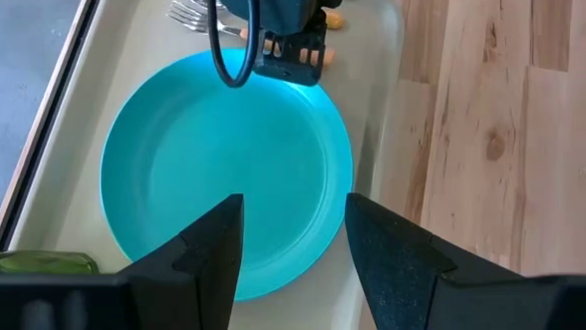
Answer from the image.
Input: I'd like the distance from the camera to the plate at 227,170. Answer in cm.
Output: 34.4 cm.
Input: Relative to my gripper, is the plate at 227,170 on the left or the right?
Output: Left.
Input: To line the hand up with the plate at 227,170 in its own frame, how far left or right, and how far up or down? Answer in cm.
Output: Left by 5.5 cm, then down by 7.9 cm.
